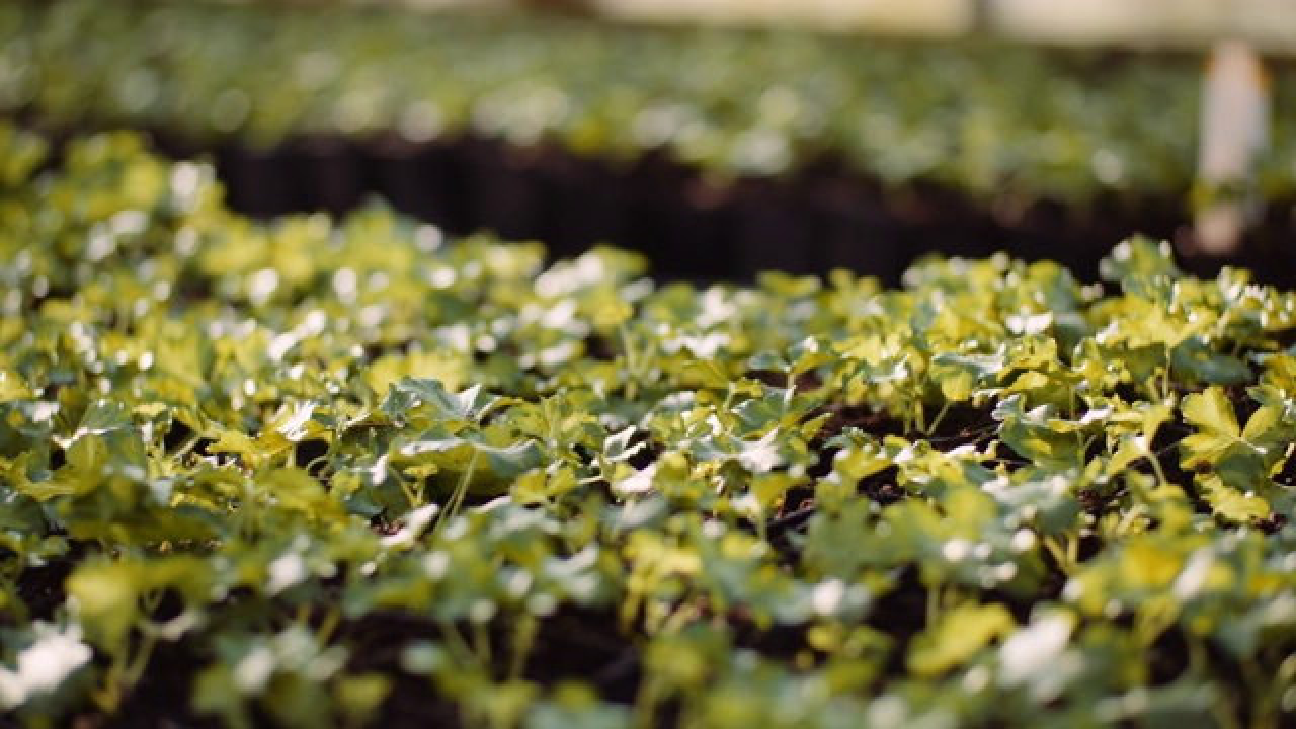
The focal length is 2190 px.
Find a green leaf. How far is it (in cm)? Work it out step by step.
Pixel: (958, 638)
Opposite edges: (906, 665), (1007, 610)
Size in the image = √((1007 − 906)² + (665 − 610)²) = 115 px
True size ≈ 4.0 cm
Depth = focal length × true size ÷ size in the image = 2190 × 4.0 ÷ 115 = 76.2 cm
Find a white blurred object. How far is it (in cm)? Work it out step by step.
Pixel: (1230, 144)
Opposite edges: (1220, 254), (1238, 41)
Size in the image = √((1238 − 1220)² + (254 − 41)²) = 214 px
True size ≈ 13.0 cm
Depth = focal length × true size ÷ size in the image = 2190 × 13.0 ÷ 214 = 133.0 cm
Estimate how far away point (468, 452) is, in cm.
88.6
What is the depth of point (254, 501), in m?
0.855
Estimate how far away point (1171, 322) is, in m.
0.937
